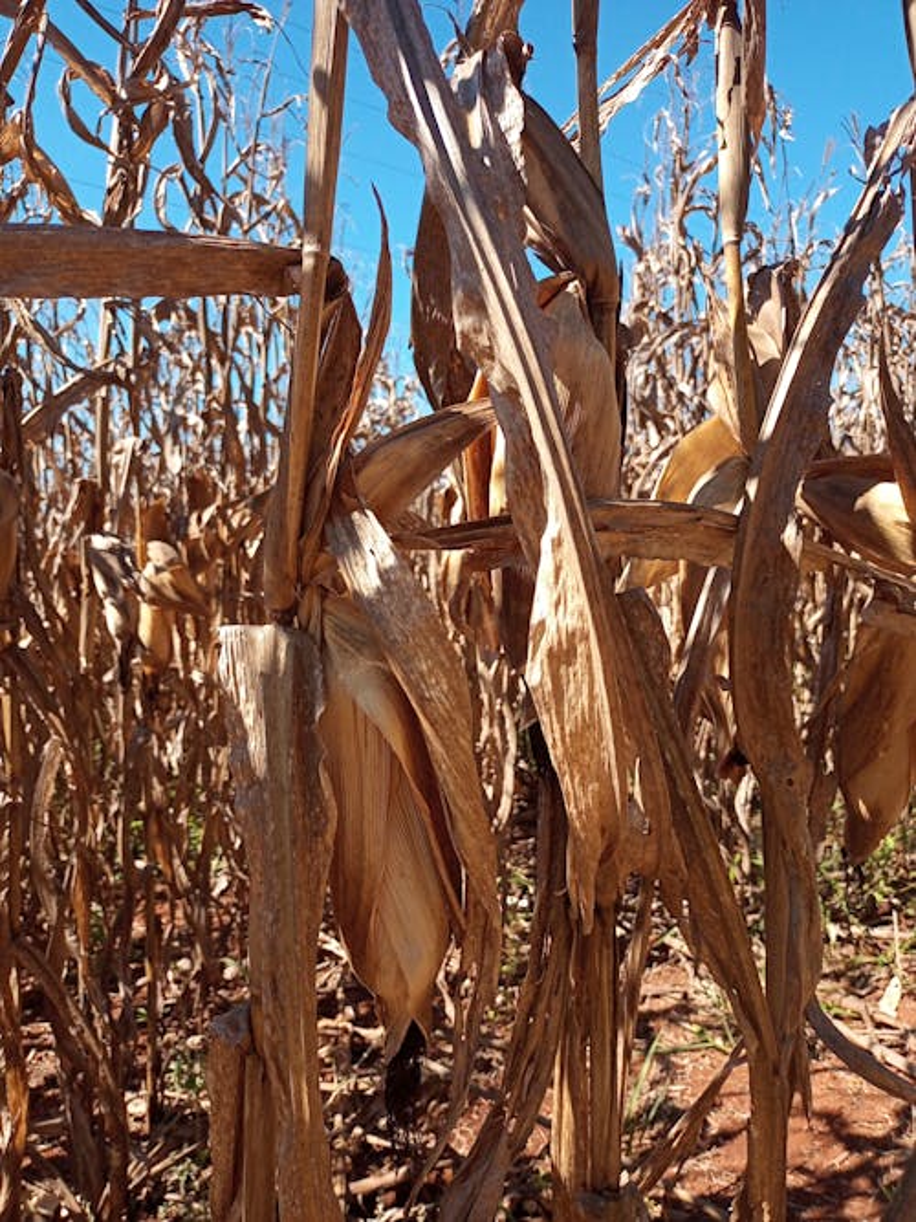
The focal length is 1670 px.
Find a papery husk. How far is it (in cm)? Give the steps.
Location: (385, 827)
Edge pixels: (348, 600), (425, 1036)
Size in the image = √((425 − 348)² + (1036 − 600)²) = 443 px
Physical size ≈ 23.0 cm
Depth = focal length × physical size ÷ size in the image = 1670 × 23.0 ÷ 443 = 86.7 cm
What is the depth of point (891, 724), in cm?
102.9
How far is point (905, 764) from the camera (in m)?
1.046
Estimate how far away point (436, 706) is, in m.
0.800
